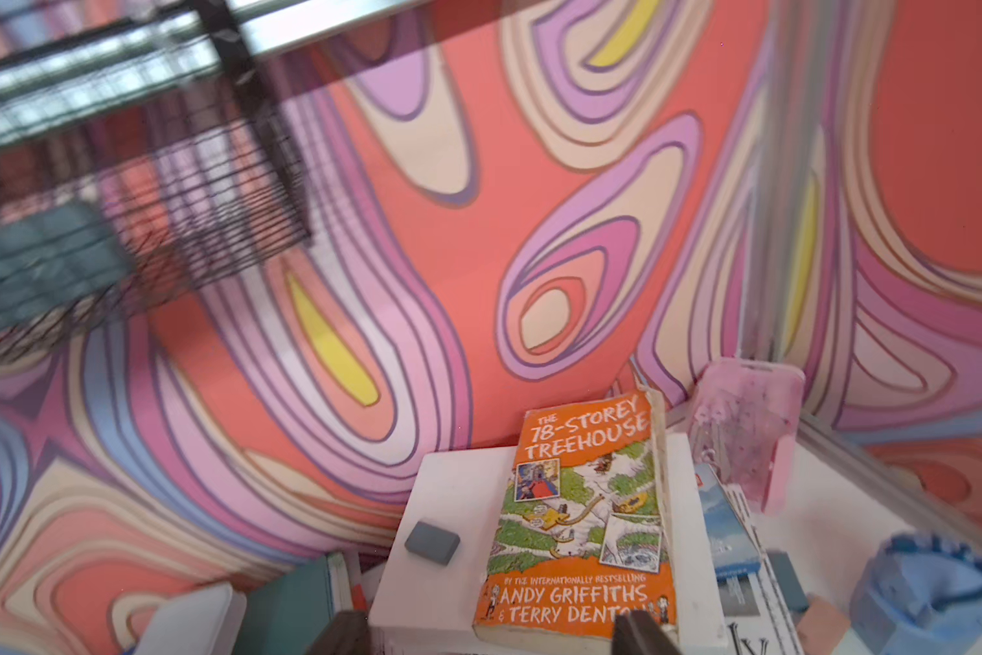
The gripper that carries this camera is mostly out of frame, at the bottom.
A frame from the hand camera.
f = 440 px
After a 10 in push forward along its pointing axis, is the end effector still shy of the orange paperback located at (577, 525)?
no

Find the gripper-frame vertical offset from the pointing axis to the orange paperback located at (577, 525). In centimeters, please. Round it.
It's 14 cm down.

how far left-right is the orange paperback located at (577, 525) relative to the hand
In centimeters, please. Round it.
That's 6 cm right.

